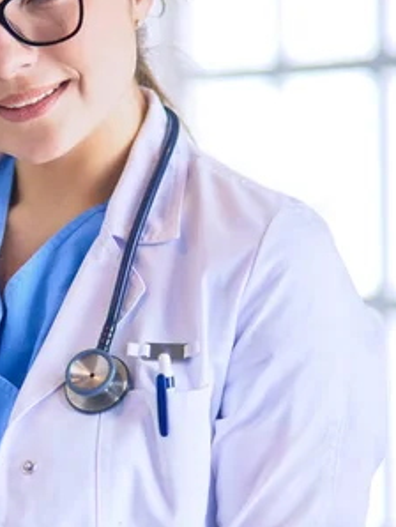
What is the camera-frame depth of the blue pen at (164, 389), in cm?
156.3
